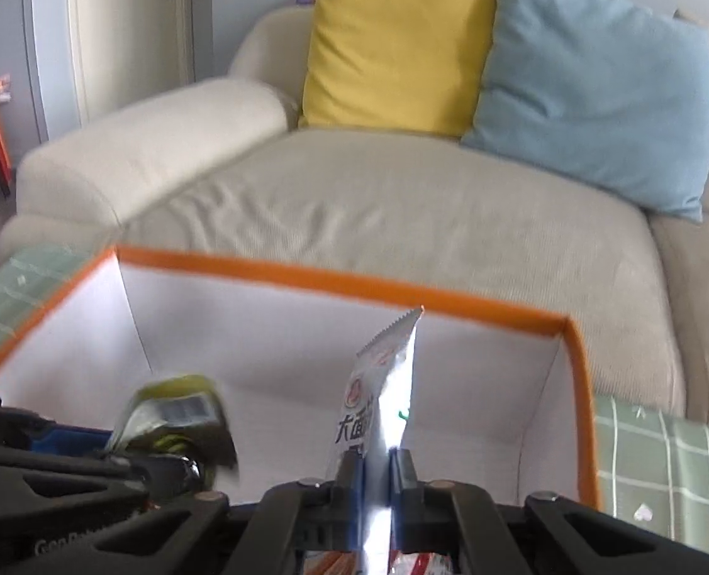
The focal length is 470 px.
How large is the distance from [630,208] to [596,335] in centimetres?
37.4

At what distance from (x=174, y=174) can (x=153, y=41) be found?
2132 millimetres

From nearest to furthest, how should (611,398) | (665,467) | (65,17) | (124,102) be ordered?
(665,467) → (611,398) → (65,17) → (124,102)

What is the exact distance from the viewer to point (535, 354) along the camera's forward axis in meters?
0.248

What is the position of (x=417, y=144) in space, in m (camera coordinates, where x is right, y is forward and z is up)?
(0.107, 0.799, 0.253)

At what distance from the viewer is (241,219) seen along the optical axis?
0.563m

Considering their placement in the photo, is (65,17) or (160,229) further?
(65,17)

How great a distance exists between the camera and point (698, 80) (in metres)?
0.610

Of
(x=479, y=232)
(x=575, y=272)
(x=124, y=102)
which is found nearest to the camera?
(x=575, y=272)

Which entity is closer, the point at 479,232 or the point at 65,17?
the point at 479,232

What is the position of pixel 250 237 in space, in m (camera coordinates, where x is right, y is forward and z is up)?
(-0.120, 0.533, 0.059)

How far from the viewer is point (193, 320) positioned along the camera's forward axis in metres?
0.303

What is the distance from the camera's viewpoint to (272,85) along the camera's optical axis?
1054 millimetres

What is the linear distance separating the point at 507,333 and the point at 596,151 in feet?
1.945

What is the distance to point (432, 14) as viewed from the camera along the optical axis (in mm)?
791

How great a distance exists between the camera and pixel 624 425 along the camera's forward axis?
30.6 centimetres

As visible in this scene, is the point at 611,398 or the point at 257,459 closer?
the point at 257,459

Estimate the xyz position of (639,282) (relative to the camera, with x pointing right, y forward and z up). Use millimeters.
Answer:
(333, 483, 15)

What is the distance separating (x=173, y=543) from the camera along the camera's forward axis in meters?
0.064

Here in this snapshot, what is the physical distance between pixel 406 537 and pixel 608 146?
771 mm

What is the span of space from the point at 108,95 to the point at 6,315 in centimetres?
213.4

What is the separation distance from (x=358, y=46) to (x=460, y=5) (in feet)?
0.708

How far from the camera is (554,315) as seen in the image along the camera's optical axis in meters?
0.235
